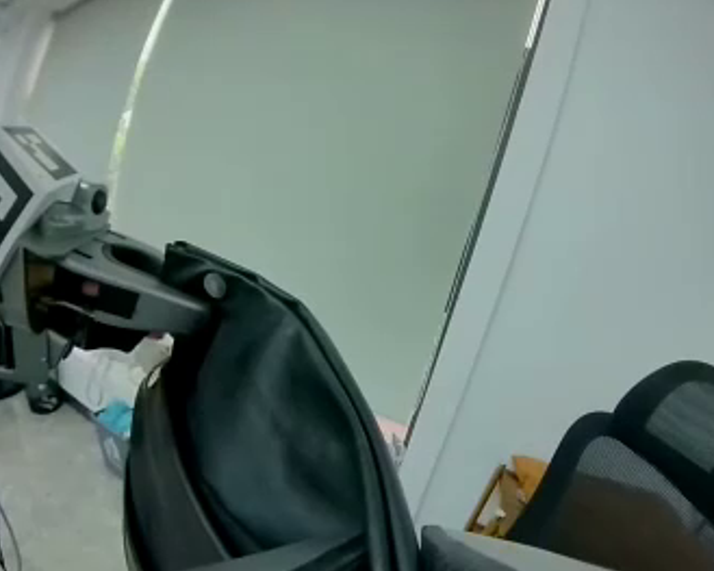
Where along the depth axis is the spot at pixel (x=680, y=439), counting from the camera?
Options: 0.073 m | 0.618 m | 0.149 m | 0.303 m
0.303 m
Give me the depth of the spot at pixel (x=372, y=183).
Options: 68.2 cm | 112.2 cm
112.2 cm
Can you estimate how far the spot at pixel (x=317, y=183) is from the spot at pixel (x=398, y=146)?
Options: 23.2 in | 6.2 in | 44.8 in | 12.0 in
12.0 in
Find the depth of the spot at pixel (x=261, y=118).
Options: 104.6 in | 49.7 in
49.7 in
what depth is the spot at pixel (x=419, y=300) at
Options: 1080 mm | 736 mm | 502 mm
1080 mm
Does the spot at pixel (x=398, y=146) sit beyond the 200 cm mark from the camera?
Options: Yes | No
No
